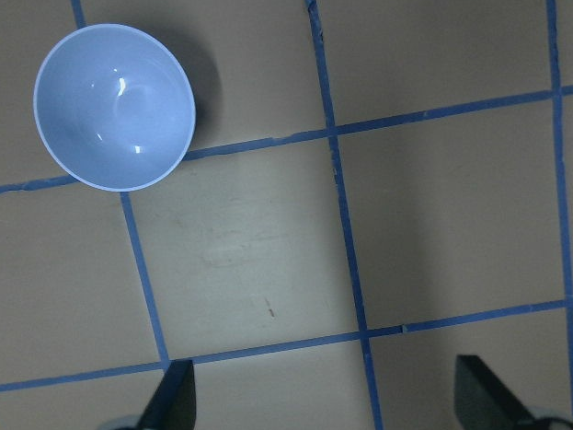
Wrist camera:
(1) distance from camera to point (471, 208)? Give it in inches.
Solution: 18.7 in
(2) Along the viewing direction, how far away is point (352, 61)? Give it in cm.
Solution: 44.8 cm
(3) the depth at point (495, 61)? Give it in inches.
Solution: 17.5 in
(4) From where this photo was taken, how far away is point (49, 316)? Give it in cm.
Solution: 50.7 cm
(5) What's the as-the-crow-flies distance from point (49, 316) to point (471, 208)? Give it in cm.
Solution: 50.5 cm
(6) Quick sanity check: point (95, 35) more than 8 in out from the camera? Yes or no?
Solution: yes
